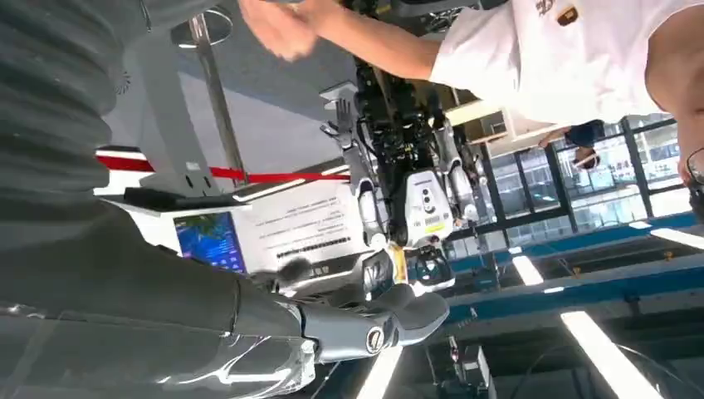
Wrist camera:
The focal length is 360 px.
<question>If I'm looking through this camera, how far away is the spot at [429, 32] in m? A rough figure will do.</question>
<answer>2.7 m.</answer>
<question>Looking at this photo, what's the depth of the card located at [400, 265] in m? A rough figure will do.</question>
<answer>2.0 m.</answer>
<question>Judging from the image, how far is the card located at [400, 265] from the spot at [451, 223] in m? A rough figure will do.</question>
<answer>0.4 m.</answer>
